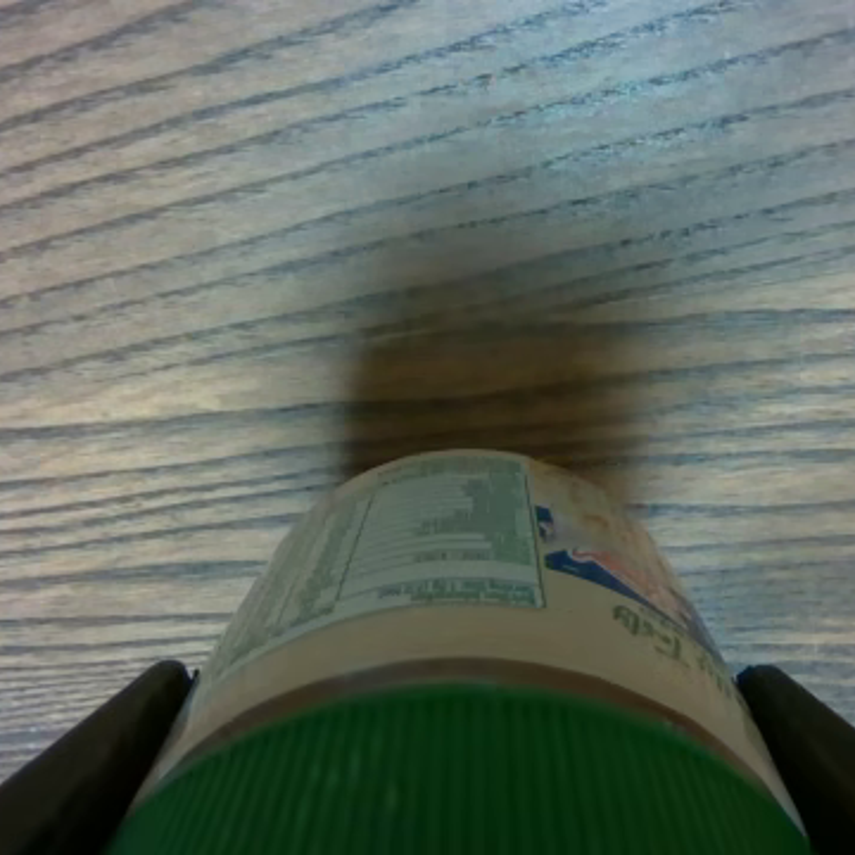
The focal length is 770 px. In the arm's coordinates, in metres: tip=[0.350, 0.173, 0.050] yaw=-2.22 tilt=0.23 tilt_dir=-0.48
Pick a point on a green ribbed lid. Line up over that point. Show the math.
Green ribbed lid: at (447, 784)
Spot straight below the gripper: (501, 543)
Gap right in the picture ≈ -0.001 m
Gap up in the picture ≈ 0.017 m, after correcting for the viewing angle (in raw pixels, the point is below the landing spot)
Picture right, in the arm's axes = (cos(yaw), sin(yaw)) = (cos(-2.22), sin(-2.22)) = (-0.605, -0.797)
Picture up, in the arm's axes = (-sin(yaw), cos(yaw)) = (0.797, -0.605)
Move = gap right · picture right + gap up · picture up = -0.001 · (-0.605, -0.797) + 0.017 · (0.797, -0.605) = (0.014, -0.009) m
New position = tip + move = (0.350, 0.173) + (0.014, -0.009) = (0.364, 0.164) m
Length of the move = √(0.014² + (-0.009)²) = 0.017 m
Lined up before moving (within 0.02 m)? 0.017 < 0.02, so yes
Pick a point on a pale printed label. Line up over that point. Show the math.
Pale printed label: at (438, 559)
Spot straight below the gripper: (501, 543)
Gap right in the picture ≈ -0.005 m
Gap up in the picture ≈ 0.023 m, after correcting for the viewing angle (in raw pixels, the point is below the landing spot)
Picture right, in the arm's axes = (cos(yaw), sin(yaw)) = (cos(-2.22), sin(-2.22)) = (-0.605, -0.797)
Picture up, in the arm's axes = (-sin(yaw), cos(yaw)) = (0.797, -0.605)
Move = gap right · picture right + gap up · picture up = -0.005 · (-0.605, -0.797) + 0.023 · (0.797, -0.605) = (0.021, -0.010) m
New position = tip + move = (0.350, 0.173) + (0.021, -0.010) = (0.371, 0.163) m
Length of the move = √(0.021² + (-0.010)²) = 0.023 m
Lined up before moving (within 0.02 m)? 0.023 ≥ 0.02, so no
